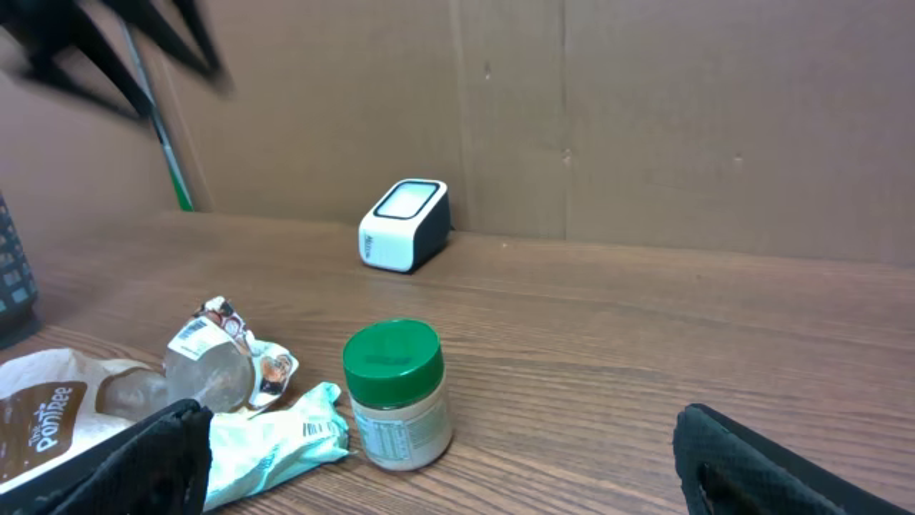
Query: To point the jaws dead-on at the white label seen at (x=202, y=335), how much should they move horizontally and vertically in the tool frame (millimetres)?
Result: left by 225; down by 163
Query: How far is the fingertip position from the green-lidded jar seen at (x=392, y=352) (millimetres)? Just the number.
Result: 215
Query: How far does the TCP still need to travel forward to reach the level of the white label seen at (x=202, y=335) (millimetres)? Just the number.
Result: 270
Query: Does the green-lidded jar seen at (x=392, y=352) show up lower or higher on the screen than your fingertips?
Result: higher
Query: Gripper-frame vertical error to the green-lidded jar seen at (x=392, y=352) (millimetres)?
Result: down by 113
